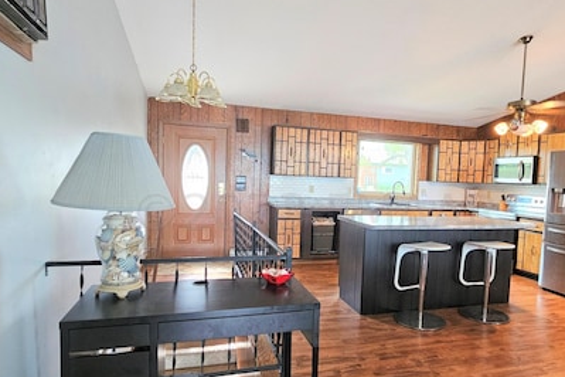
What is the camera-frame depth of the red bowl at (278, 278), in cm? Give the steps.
Edges: (260, 276), (292, 276)
True size parallel to the image plane ≈ 16.4 cm
Size in pixels = 292 − 260 = 32 px
Focal length ≈ 380 px
Depth = focal length × true size / size in pixels = 380 × 16.4 / 32 = 194.7 cm
